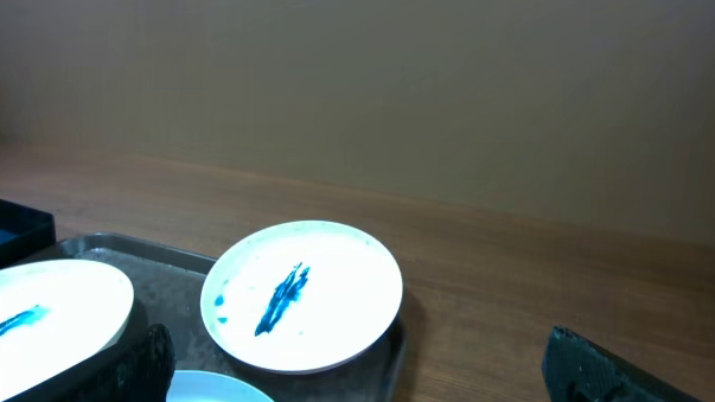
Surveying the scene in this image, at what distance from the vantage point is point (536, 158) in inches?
21.95

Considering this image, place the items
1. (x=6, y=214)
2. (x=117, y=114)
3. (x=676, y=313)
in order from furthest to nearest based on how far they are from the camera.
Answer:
(x=117, y=114) > (x=6, y=214) > (x=676, y=313)

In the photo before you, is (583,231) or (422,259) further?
(583,231)

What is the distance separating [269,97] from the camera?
2.064ft

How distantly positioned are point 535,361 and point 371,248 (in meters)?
0.180

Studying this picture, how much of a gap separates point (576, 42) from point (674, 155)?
8.09 inches

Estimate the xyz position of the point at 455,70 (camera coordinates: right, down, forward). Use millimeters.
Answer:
(138, -183, 538)

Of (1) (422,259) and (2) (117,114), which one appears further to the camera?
(2) (117,114)

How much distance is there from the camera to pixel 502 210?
60.3cm

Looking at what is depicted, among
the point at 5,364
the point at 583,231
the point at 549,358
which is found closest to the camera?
the point at 549,358

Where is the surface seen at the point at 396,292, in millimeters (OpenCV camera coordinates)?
(35, 82, 347)

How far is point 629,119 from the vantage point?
1.665 ft

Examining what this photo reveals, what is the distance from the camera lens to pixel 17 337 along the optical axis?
0.323 m

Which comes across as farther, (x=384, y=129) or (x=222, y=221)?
(x=384, y=129)

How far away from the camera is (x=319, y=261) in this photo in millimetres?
404

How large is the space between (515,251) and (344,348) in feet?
0.943

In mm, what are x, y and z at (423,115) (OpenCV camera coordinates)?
(99, -127, 575)

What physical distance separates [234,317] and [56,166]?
554 millimetres

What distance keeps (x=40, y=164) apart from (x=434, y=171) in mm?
688

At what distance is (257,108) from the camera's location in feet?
2.108

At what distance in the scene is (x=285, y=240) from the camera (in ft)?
1.374

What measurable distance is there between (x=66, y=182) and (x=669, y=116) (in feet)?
2.914

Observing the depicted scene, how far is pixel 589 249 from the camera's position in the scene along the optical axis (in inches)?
20.21
